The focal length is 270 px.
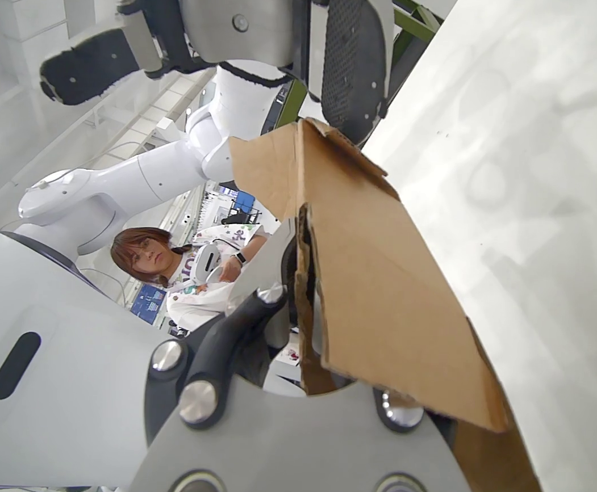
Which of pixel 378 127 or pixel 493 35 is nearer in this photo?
pixel 493 35

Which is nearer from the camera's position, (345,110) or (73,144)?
(345,110)

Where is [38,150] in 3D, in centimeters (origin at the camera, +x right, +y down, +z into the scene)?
(-393.6, -141.8, 387.5)

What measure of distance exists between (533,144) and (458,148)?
0.093 m

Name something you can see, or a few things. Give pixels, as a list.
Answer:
- carton (387,291)

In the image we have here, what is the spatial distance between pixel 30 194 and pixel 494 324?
0.637 m

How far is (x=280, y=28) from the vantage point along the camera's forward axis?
4.58 inches

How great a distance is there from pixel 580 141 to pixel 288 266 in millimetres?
234

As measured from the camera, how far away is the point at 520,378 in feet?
0.603

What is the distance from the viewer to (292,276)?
0.310 feet

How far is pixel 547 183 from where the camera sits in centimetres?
18.5

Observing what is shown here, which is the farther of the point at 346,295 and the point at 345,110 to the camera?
the point at 345,110

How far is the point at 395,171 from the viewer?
41.6 cm

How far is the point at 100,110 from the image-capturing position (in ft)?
14.957

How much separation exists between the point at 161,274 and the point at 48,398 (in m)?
0.775

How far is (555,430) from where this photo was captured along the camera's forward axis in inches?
6.08

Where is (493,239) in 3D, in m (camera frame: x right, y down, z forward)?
(0.173, -0.005, 0.226)

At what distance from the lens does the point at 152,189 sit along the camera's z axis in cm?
46.3
